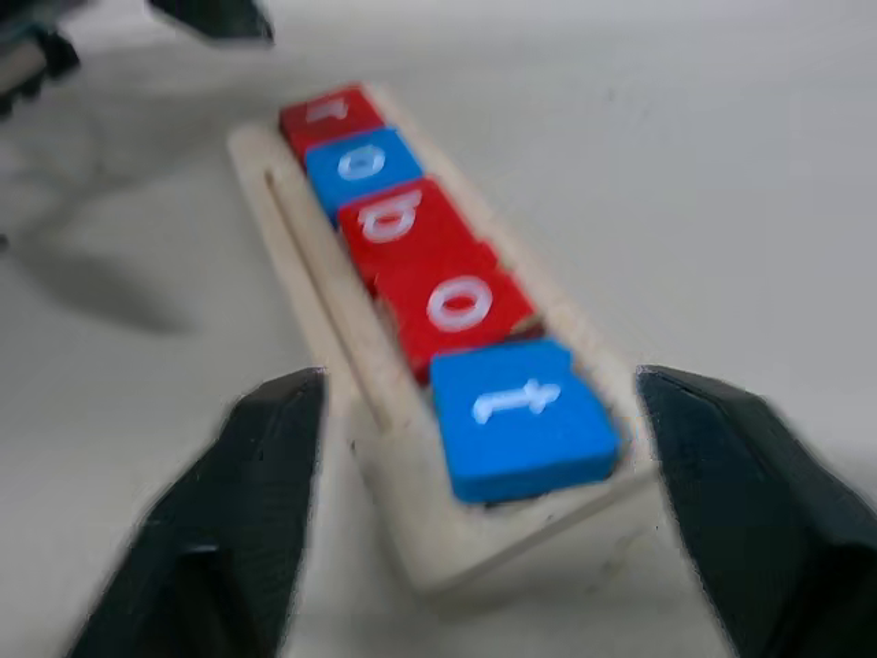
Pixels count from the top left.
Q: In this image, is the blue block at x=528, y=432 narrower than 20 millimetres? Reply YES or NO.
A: NO.
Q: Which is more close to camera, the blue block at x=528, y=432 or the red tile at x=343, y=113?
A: The blue block.
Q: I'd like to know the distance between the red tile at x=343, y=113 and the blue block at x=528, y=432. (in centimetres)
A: 13.5 centimetres.
